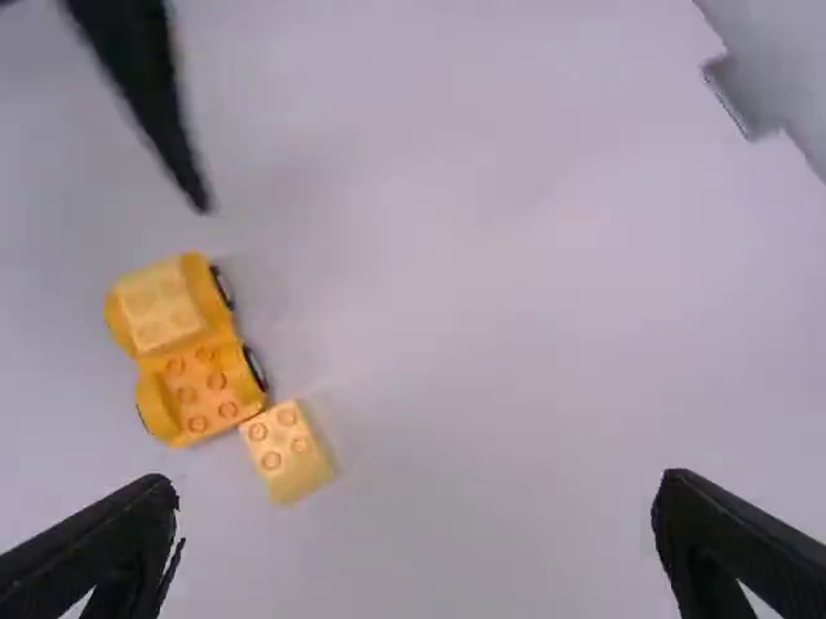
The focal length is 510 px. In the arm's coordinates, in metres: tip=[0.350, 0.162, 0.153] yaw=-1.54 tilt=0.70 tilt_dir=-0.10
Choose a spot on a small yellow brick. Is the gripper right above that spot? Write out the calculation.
Small yellow brick: at (287, 451)
Spot straight below the gripper: (383, 460)
Offset right in the picture ≈ -0.050 m
Offset up in the picture ≈ 0.006 m
Picture right, in the arm's axes = (cos(yaw), sin(yaw)) = (cos(-1.54), sin(-1.54)) = (0.031, -1.000)
Picture up, in the arm's axes = (-sin(yaw), cos(yaw)) = (1.000, 0.031)
Move = offset right * picture right + offset up * picture up = -0.050 * (0.031, -1.000) + 0.006 * (1.000, 0.031) = (0.004, 0.050) m
Target = tip + move = (0.350, 0.162) + (0.004, 0.050) = (0.354, 0.212) m
Distance to move = sqrt(0.004^2 + 0.050^2) = 0.050 m
Lined up (within 0.02 m)? 0.050 >= 0.02, so no
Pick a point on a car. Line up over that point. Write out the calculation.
Car: at (195, 374)
Spot straight below the gripper: (383, 460)
Offset right in the picture ≈ -0.098 m
Offset up in the picture ≈ 0.044 m
Picture right, in the arm's axes = (cos(yaw), sin(yaw)) = (cos(-1.54), sin(-1.54)) = (0.031, -1.000)
Picture up, in the arm's axes = (-sin(yaw), cos(yaw)) = (1.000, 0.031)
Move = offset right * picture right + offset up * picture up = -0.098 * (0.031, -1.000) + 0.044 * (1.000, 0.031) = (0.041, 0.099) m
Target = tip + move = (0.350, 0.162) + (0.041, 0.099) = (0.391, 0.261) m
Distance to move = sqrt(0.041^2 + 0.099^2) = 0.107 m
Lined up already (within 0.02 m)? 0.107 >= 0.02, so no
